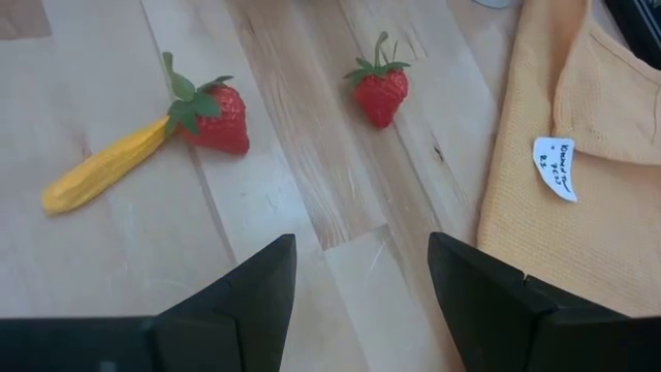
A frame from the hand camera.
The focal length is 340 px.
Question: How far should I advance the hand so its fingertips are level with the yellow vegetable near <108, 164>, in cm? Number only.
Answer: 4.6

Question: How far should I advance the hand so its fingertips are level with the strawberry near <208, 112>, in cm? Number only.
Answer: 5.4

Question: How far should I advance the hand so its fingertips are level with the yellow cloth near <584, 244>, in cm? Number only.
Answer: 11.3

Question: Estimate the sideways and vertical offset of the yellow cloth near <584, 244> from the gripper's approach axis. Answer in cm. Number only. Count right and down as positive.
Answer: 16.9, 6.6

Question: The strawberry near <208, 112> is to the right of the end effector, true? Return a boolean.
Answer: false

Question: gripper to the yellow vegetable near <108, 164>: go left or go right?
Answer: left

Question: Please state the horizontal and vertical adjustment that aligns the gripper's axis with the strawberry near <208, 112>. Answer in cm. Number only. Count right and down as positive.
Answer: -6.5, -3.5

